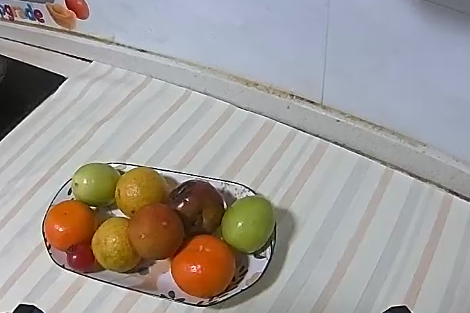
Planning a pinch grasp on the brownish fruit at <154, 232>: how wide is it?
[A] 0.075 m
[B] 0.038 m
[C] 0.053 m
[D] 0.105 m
C
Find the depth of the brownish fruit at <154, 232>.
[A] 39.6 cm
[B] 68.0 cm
A
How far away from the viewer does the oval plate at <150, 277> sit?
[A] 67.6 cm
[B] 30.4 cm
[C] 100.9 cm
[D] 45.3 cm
D
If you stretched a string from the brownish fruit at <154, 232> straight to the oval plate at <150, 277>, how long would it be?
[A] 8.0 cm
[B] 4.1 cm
A
